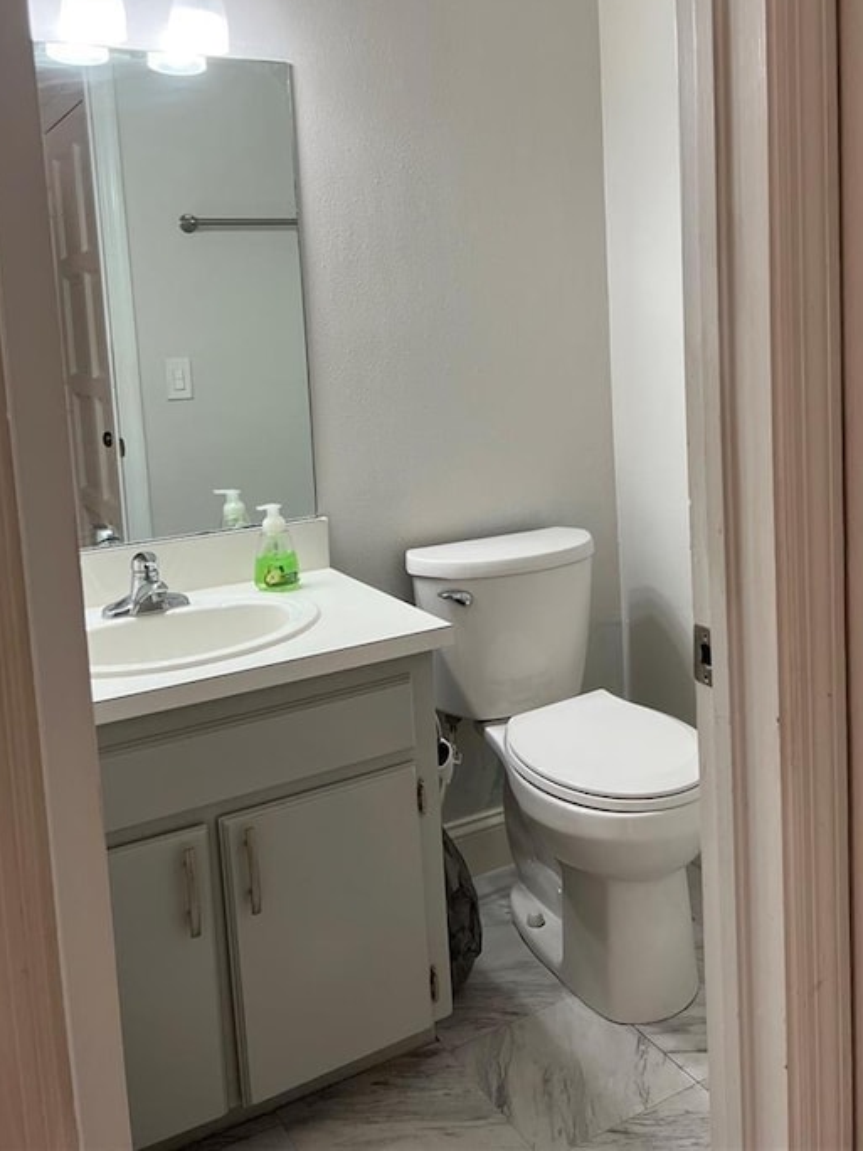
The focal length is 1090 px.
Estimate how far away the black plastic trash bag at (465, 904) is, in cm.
201.8
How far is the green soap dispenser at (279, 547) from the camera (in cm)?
201.0
